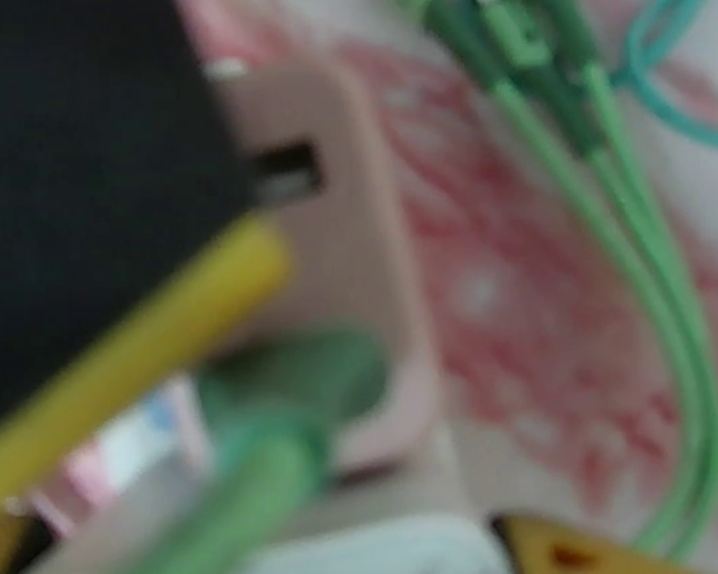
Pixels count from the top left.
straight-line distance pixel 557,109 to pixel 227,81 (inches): 3.1
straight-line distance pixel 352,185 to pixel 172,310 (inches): 1.6
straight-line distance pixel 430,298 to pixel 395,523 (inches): 3.5
